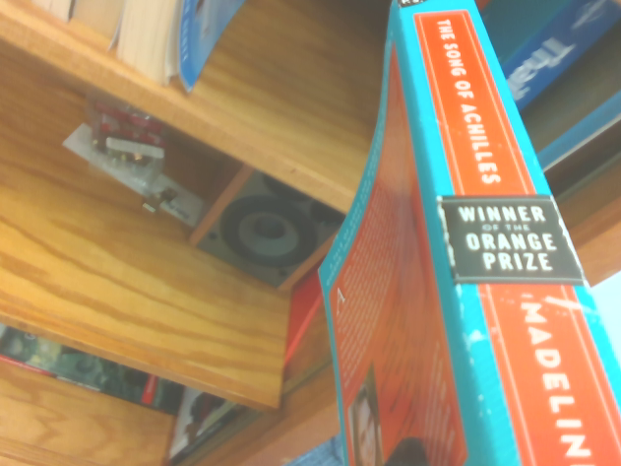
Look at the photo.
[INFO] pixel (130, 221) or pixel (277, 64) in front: pixel (277, 64)
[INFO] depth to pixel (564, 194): 42.9 cm
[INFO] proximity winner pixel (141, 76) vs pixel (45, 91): pixel (141, 76)
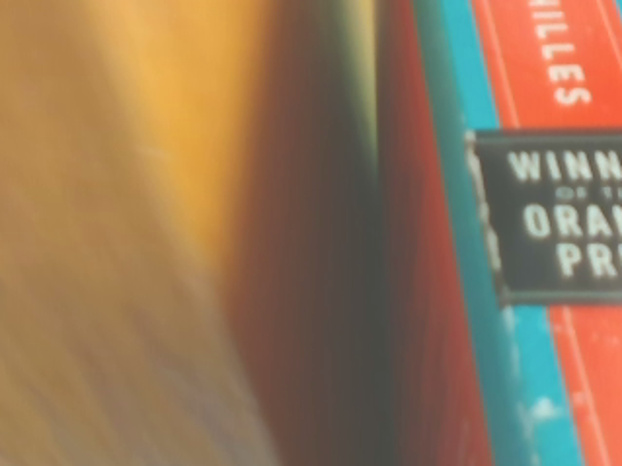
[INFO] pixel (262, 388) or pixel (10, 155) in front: pixel (10, 155)
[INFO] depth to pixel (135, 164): 10.4 cm
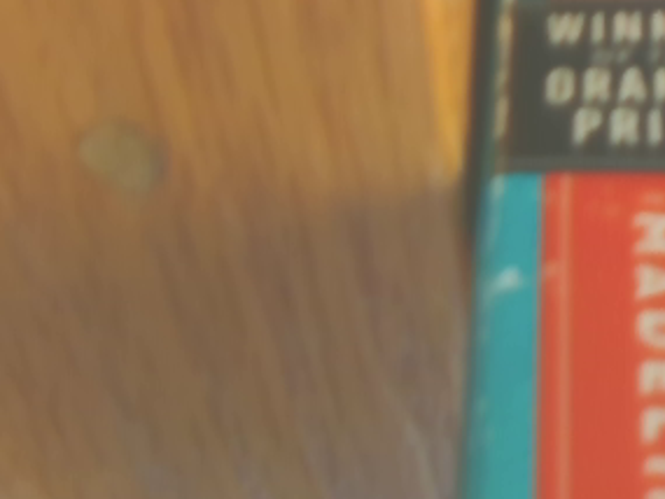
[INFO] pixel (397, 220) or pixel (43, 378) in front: pixel (397, 220)
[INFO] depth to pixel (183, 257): 11.7 cm
